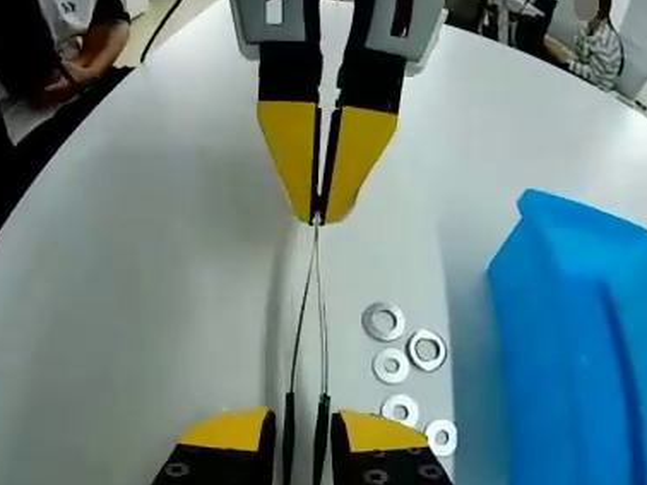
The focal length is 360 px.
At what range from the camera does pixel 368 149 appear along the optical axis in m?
0.126

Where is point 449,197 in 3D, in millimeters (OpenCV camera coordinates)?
(80, -28, 220)

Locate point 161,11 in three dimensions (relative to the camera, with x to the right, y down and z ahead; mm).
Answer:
(-1448, -2137, 2587)

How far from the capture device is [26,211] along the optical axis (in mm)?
165

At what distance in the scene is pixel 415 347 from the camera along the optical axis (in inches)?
5.99

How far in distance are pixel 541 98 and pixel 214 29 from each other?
1.387ft

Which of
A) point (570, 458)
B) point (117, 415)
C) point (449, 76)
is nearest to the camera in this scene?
point (570, 458)

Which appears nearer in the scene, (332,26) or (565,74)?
(332,26)

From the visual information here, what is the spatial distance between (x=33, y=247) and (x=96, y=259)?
0.150 ft

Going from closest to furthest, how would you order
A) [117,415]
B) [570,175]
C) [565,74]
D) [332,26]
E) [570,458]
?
[570,458] < [117,415] < [570,175] < [332,26] < [565,74]

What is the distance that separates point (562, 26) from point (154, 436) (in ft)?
11.807

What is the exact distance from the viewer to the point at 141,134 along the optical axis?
22.0cm

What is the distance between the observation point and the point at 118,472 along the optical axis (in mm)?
99

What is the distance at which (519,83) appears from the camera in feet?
1.338

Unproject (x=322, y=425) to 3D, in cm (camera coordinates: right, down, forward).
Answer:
(0.0, 6.9, 12.4)

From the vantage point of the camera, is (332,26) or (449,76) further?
(332,26)

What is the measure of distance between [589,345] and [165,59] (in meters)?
0.416

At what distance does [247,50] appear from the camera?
0.379 feet

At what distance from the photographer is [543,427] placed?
107mm

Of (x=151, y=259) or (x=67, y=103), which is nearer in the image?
(x=151, y=259)

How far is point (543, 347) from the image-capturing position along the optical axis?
0.122m

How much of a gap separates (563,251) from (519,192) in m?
0.078
